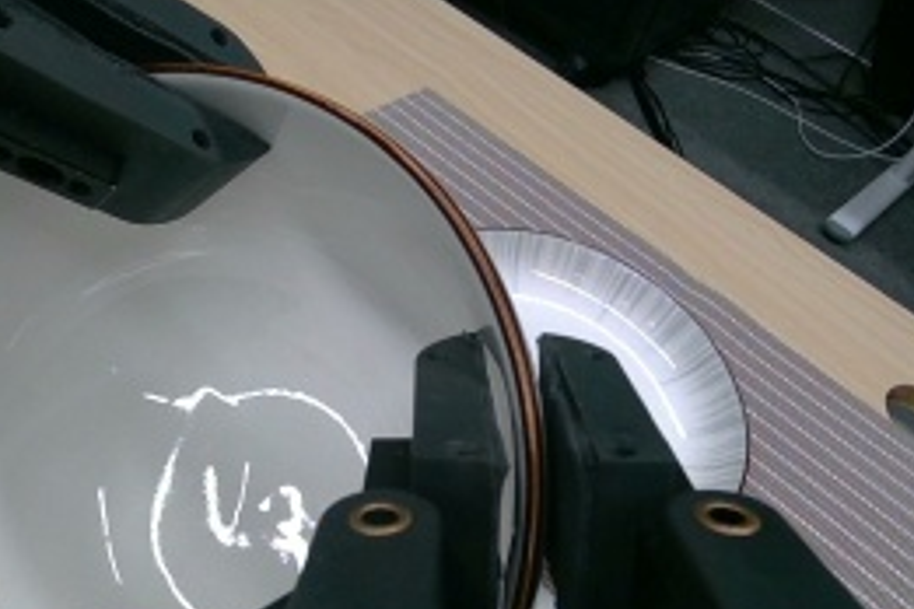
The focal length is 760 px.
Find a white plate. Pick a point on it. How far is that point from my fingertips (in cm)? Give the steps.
Where the fingertips would meet: at (503, 390), depth ≈ 11.2 cm
White plate: at (583, 295), depth ≈ 39.1 cm
Forward = object depth − fingertip depth = 39.1 − 11.2 = 27.9 cm
Right of the fingertips ≈ 6.3 cm
Down from the fingertips ≈ -3.2 cm
Total distance = √(forward² + right² + down²) = √(27.9² + 6.3² + (-3.2)²) = 28.8 cm
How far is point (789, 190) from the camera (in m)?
1.76
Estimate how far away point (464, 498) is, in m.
0.07
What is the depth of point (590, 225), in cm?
45.6
